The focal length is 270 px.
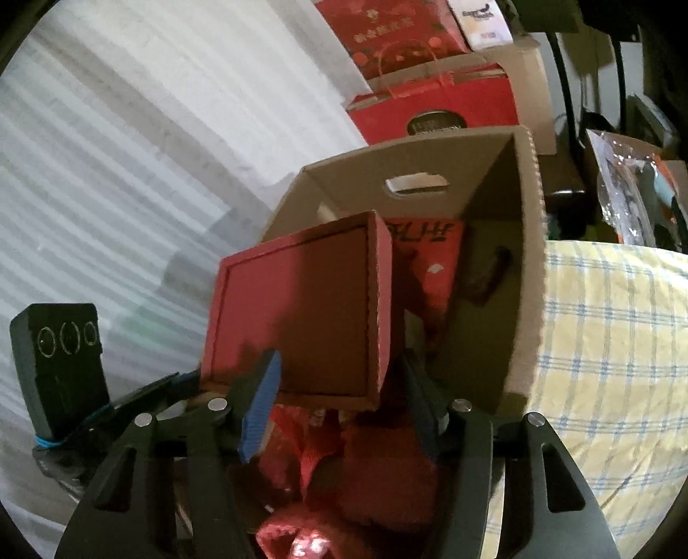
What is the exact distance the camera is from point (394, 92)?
1.270 feet

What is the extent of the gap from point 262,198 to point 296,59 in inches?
8.61

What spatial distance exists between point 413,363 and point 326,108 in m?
0.379

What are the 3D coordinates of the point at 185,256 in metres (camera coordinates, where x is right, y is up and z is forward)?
(-0.226, 0.042, 0.346)

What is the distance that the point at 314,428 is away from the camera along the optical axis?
220 mm

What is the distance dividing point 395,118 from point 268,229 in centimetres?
35.1

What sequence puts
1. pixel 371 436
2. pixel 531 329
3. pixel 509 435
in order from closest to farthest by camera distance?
1. pixel 509 435
2. pixel 531 329
3. pixel 371 436

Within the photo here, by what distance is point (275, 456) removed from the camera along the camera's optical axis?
22.5 centimetres

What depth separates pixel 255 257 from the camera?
0.169 meters

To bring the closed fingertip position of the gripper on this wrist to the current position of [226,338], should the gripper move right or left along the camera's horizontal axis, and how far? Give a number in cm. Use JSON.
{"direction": "left", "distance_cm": 7.2}

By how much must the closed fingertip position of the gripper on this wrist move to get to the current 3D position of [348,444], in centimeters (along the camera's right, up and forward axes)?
(0.6, -5.7, 0.5)

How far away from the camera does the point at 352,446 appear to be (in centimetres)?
13.2

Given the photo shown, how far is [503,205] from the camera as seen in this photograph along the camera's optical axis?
0.671 ft

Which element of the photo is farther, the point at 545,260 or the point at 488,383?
the point at 488,383

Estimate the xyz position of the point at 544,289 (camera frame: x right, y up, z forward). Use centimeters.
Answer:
(8.9, -0.2, 8.9)

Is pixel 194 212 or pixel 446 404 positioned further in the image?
pixel 194 212

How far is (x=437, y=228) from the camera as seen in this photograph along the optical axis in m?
0.248

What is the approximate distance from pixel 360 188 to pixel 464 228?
0.118 m

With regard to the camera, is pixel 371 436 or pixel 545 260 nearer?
pixel 545 260

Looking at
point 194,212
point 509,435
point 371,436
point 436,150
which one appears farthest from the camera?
point 194,212

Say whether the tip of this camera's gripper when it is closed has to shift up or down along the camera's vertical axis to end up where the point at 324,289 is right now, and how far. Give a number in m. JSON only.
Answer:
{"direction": "up", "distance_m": 0.034}

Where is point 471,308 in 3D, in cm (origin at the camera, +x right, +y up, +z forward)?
(11.6, -2.1, 20.9)

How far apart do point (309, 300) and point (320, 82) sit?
35.4 centimetres

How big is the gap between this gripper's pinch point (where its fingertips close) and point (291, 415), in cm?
15.6

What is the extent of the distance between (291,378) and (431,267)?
163 millimetres

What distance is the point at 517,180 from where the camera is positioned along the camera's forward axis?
0.169 metres

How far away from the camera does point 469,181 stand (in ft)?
0.664
